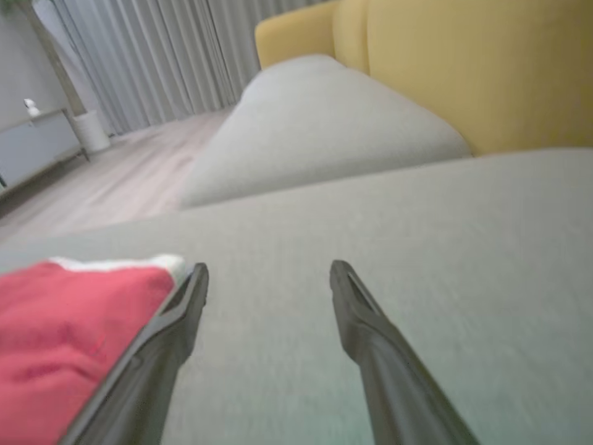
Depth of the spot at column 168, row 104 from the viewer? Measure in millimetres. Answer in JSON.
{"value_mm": 3526}

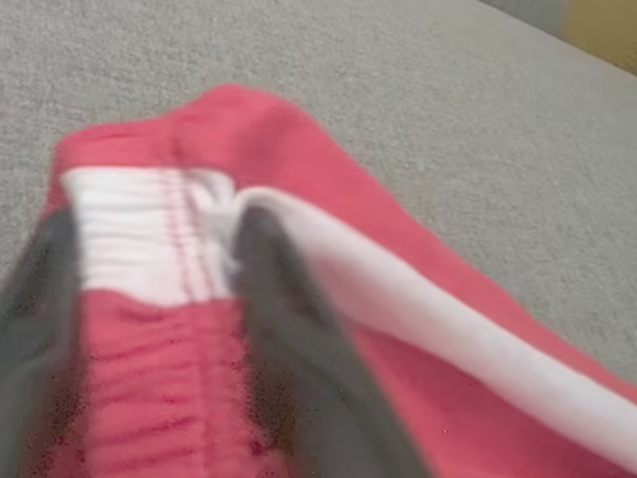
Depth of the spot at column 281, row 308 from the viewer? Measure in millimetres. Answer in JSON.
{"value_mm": 88}

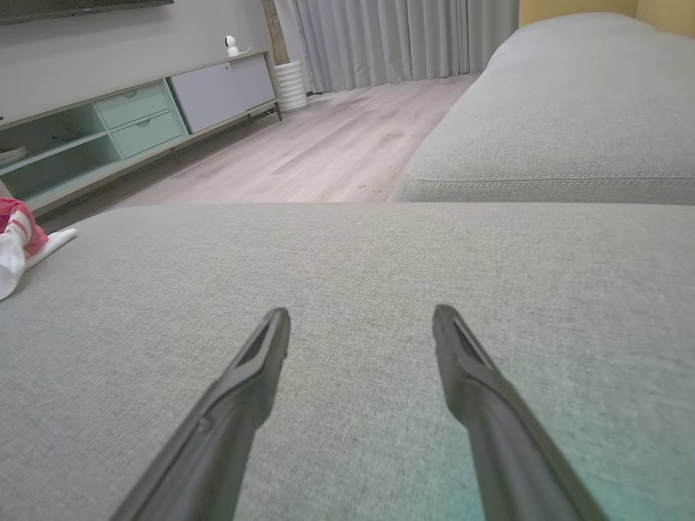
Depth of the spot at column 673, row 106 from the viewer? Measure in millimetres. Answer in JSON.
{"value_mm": 413}

